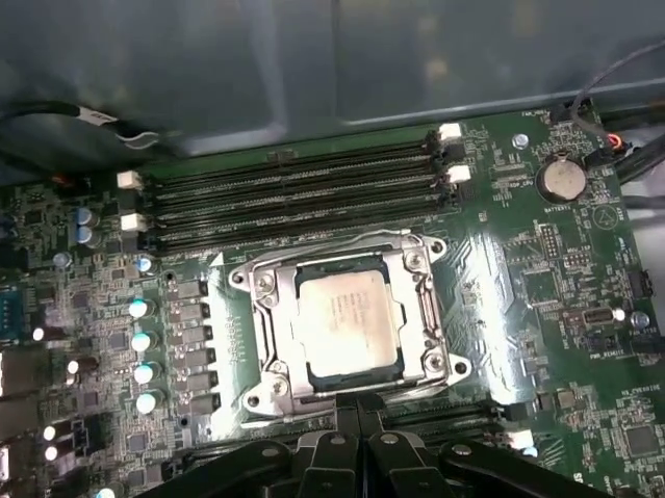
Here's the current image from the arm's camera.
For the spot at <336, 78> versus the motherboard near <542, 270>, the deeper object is the motherboard near <542, 270>.
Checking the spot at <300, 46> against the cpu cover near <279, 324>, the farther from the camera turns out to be the cpu cover near <279, 324>.
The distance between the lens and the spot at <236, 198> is 197 millimetres.
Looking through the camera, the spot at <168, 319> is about 189 millimetres away.
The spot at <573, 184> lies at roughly 195 millimetres from the camera.
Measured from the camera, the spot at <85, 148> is 181 millimetres away.
